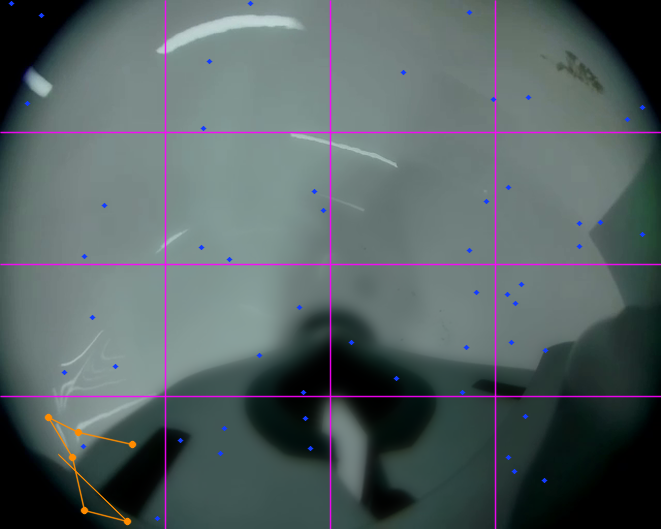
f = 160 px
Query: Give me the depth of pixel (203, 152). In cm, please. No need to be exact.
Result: ~13cm
